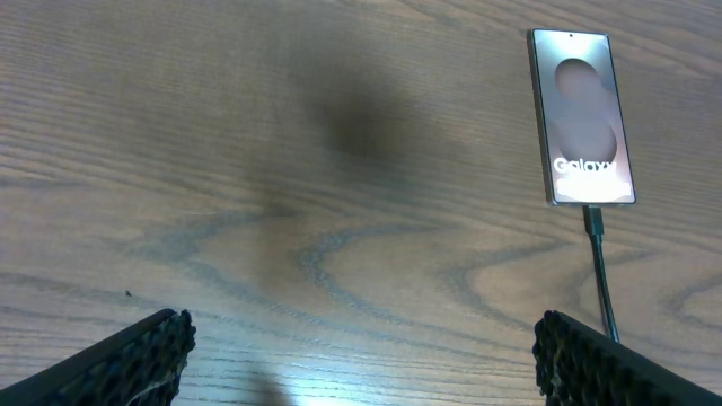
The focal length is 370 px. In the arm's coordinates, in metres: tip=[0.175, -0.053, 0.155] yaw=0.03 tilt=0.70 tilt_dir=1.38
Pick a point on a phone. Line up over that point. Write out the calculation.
Phone: at (582, 140)
Spot straight below the gripper: (319, 304)
Gap right in the picture ≈ 0.216 m
Gap up in the picture ≈ 0.134 m
Picture right, in the arm's axes = (cos(yaw), sin(yaw)) = (cos(0.03), sin(0.03)) = (1.000, 0.030)
Picture up, in the arm's axes = (-sin(yaw), cos(yaw)) = (-0.030, 1.000)
Move = gap right × picture right + gap up × picture up = 0.216 × (1.000, 0.030) + 0.134 × (-0.030, 1.000) = (0.212, 0.140) m
Target = tip + move = (0.175, -0.053) + (0.212, 0.140) = (0.387, 0.087) m
Length of the move = √(0.212² + 0.140²) = 0.254 m
Lined up before the move (within 0.02 m)? 0.254 ≥ 0.02, so no
